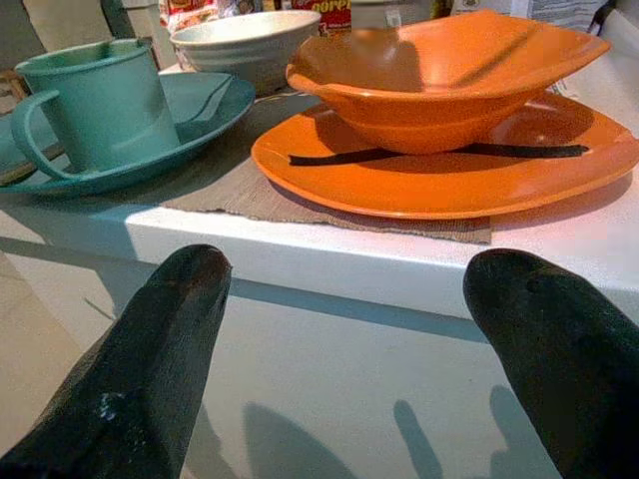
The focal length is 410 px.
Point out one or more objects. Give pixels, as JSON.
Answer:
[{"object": "white bowl", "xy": [240, 45]}]

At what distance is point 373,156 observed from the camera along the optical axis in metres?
0.26

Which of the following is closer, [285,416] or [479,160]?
[479,160]

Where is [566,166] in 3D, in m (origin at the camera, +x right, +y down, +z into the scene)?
(0.129, -0.036, 0.210)

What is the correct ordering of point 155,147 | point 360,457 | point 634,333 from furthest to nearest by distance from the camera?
point 360,457 > point 155,147 > point 634,333

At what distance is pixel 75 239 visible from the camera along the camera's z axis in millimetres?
283

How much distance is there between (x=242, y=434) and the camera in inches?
17.39

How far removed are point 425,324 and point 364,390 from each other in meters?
0.10

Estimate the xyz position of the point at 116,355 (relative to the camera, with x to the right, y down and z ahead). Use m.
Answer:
(-0.032, 0.019, 0.063)

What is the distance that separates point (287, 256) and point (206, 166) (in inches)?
4.53

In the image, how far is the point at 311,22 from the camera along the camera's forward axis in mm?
401

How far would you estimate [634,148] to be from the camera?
0.20 meters

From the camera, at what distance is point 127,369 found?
0.199 feet

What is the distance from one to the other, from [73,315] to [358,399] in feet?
1.01

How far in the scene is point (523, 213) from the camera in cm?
20.0

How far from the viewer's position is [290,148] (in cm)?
27.4

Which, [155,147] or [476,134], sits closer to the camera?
[476,134]

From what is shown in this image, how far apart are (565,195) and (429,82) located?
168 millimetres
